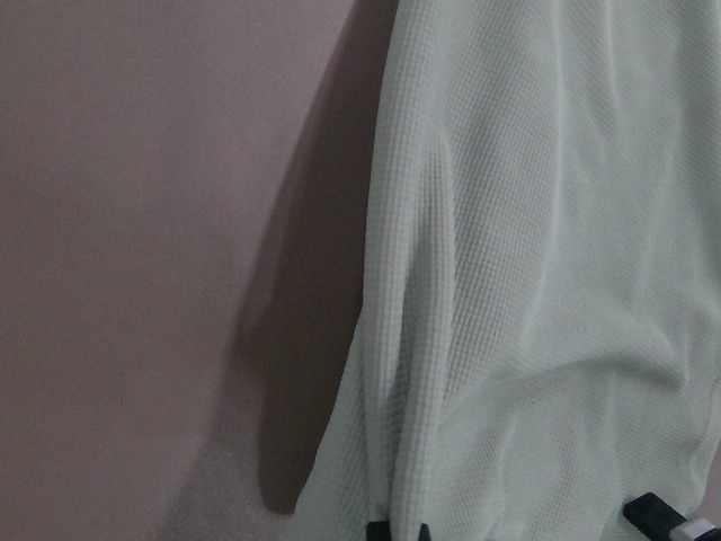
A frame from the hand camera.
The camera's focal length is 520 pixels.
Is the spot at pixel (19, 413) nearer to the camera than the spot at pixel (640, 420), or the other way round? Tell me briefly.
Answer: The spot at pixel (19, 413).
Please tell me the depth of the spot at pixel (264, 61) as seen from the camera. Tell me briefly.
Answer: Approximately 17.3cm.
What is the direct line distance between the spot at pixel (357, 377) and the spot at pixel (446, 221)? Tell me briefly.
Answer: It comes to 6.0cm.
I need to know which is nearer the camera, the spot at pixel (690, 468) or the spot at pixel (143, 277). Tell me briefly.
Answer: The spot at pixel (143, 277) sits closer.
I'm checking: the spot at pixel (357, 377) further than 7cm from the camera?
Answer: yes
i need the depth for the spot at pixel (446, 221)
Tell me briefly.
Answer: Around 17.8cm.
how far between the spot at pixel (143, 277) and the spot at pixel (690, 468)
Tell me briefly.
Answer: It comes to 35.1cm.
